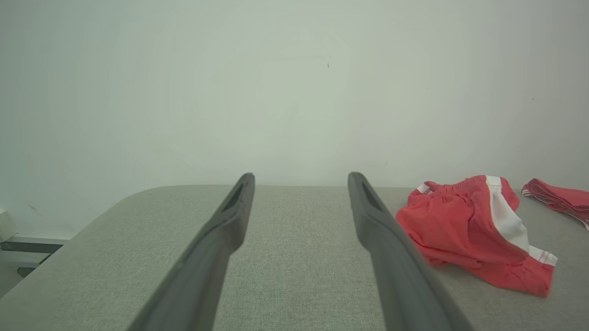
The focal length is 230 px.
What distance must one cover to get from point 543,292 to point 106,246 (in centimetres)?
54.6

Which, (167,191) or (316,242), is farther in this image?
(167,191)

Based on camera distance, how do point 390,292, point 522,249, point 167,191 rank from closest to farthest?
point 390,292
point 522,249
point 167,191

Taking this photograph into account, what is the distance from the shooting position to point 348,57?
0.548 m

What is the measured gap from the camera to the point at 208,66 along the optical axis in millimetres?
549

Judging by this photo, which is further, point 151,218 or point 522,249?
point 151,218

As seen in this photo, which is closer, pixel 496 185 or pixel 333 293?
pixel 333 293

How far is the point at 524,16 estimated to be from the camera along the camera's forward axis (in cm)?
52.0

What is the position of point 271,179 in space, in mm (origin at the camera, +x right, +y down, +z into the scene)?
(-62, 39, 644)

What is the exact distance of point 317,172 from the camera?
641 millimetres

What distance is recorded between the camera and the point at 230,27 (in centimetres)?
52.5

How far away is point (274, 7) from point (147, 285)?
1.856 feet

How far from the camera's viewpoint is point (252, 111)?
22.99 inches

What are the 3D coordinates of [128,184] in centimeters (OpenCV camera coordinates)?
(-46.3, 5.2, 63.9)

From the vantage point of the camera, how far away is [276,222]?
1.156 ft

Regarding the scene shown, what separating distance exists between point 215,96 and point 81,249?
40.2 centimetres

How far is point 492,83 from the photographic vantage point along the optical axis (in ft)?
1.870

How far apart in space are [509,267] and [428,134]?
0.423 m

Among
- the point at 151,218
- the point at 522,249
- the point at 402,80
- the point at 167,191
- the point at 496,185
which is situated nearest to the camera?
the point at 522,249

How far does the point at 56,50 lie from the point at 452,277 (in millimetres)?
888

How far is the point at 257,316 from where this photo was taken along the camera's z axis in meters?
0.218

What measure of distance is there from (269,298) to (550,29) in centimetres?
87.2

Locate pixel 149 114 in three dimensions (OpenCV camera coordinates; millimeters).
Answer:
(-362, -127, 580)
